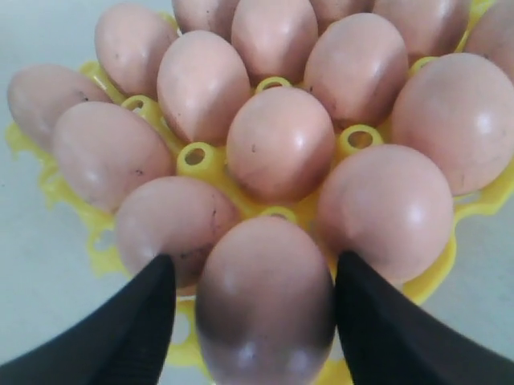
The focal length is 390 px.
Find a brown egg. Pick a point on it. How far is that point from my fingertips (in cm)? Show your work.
Where the fingertips would meet: pixel (254, 280), depth ≈ 12.0 cm
Brown egg: pixel (265, 293), depth ≈ 10.0 cm
Ahead = object depth - fingertip depth = 10.0 - 12.0 = -2.0 cm
Right of the fingertips ≈ 0.3 cm
Down from the fingertips ≈ -0.2 cm
Straight-line distance = sqrt(ahead^2 + right^2 + down^2) = sqrt((-2.0)^2 + 0.3^2 + (-0.2)^2) = 2.0 cm
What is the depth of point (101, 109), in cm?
16.5
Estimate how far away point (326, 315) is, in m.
0.105
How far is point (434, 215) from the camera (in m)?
0.118
